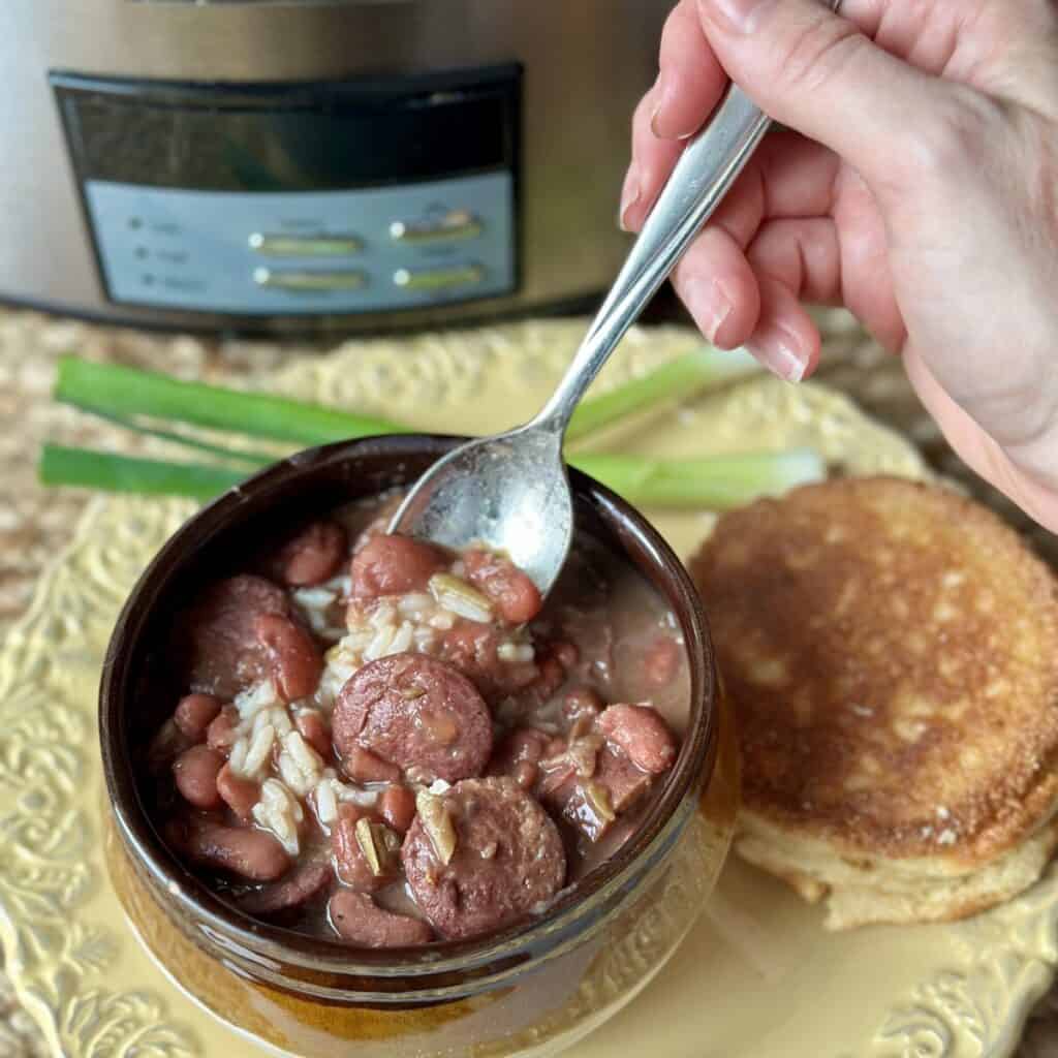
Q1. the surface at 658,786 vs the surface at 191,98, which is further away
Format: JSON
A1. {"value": "surface at 191,98"}

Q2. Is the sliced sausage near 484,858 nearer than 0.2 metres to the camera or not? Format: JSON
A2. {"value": false}

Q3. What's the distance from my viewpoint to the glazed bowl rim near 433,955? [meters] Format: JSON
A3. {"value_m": 0.389}

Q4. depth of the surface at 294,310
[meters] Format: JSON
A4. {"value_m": 0.599}

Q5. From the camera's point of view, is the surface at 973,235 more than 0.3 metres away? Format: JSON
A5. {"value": true}

